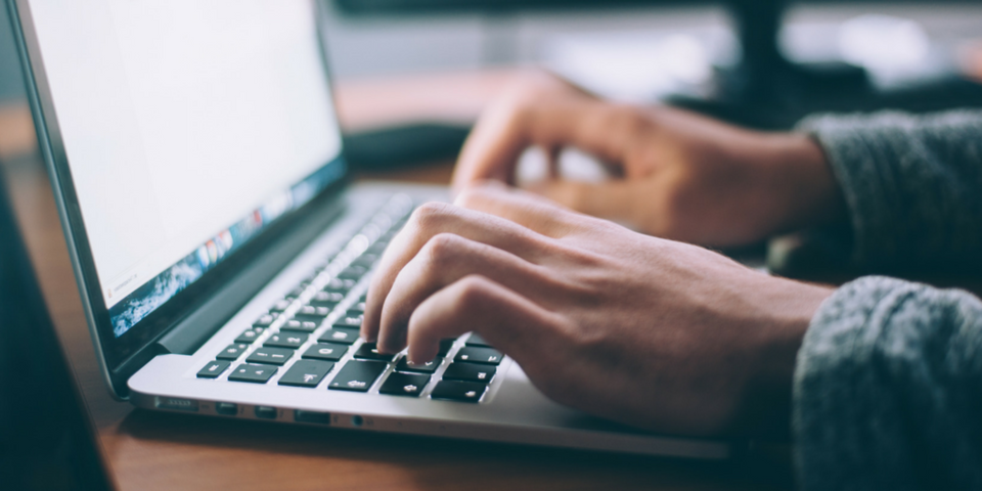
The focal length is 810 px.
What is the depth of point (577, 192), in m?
0.451
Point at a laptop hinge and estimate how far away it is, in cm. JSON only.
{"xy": [247, 284], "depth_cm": 37.2}
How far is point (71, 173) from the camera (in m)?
0.283
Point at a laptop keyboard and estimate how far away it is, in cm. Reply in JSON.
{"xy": [337, 343], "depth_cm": 31.8}
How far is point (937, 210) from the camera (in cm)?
39.3
